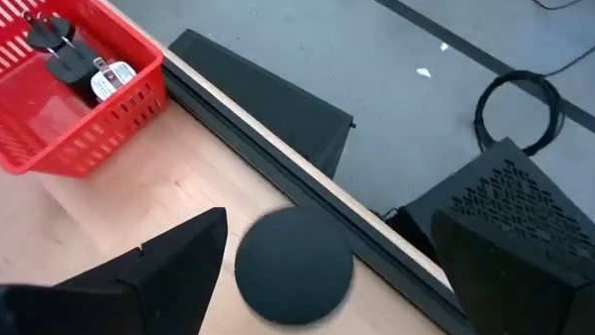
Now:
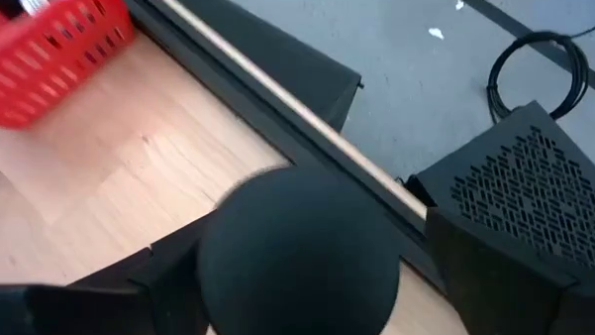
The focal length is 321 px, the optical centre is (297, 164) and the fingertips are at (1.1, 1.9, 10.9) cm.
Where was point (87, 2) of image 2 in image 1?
[141, 86]
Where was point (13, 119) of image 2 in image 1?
[79, 170]
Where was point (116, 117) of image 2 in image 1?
[153, 166]
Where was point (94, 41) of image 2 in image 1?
[141, 110]
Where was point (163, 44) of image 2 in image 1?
[188, 107]
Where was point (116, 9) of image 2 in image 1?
[158, 87]
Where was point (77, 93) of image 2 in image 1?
[124, 147]
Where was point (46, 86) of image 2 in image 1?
[105, 145]
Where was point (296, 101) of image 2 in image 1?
[293, 154]
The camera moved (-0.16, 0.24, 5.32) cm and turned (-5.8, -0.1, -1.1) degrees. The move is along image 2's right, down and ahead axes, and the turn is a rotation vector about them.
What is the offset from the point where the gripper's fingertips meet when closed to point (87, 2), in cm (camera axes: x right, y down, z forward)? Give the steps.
Match in image 1: (141, 86)
Lens distortion: small
Corrected for the turn = (141, 86) rotated by (5.8, 0.1, 1.1) degrees = (139, 48)
Shift in x = 139 - 87 = 52 px
Pixels from centre = 139 - 297 = -158 px
Depth = (focal length * move right - pixels from centre * move ahead) / shift = (321 * (-0.16) - (-158) * 5.32) / 52 = (-51.36 - (-840.56)) / 52 = 789.2 / 52 = 15.2 cm
Right of the camera: about -10.1 cm
Down from the camera: about -7.8 cm
From the fingertips = (right, down, depth) - fingertips = (-10.1, -7.8, 15.2) - (1.1, 1.9, 10.9) = (-11.2, -9.7, 4.3) cm
Would the fingertips close on that exact spot? no
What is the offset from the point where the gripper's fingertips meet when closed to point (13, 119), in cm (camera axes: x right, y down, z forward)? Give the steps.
Match in image 1: (79, 170)
Lens distortion: small
Corrected for the turn = (79, 170) rotated by (5.8, 0.1, 1.1) degrees = (79, 133)
Shift in x = 79 - 13 = 66 px
Pixels from centre = 79 - 297 = -218 px
Depth = (focal length * move right - pixels from centre * move ahead) / shift = (321 * (-0.16) - (-218) * 5.32) / 66 = (-51.36 - (-1159.76)) / 66 = 1108.4 / 66 = 16.8 cm
Right of the camera: about -15.1 cm
Down from the camera: about -2.4 cm
From the fingertips = (right, down, depth) - fingertips = (-15.1, -2.4, 16.8) - (1.1, 1.9, 10.9) = (-16.2, -4.3, 5.9) cm
Would the fingertips close on that exact spot? no
